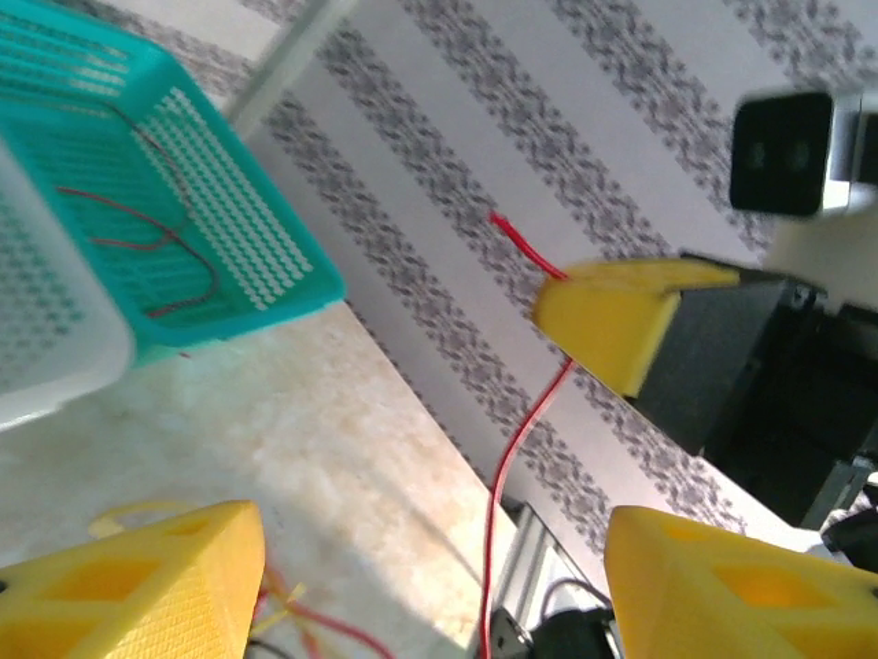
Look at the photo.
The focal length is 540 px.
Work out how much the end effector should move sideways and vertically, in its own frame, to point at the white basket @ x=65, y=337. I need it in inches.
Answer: 8.9 inches left, 2.9 inches down.
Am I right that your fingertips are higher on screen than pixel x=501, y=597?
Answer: Yes.
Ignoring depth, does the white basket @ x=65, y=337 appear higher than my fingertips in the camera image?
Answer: Yes.
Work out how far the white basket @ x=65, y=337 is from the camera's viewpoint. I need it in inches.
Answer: 12.8 inches.
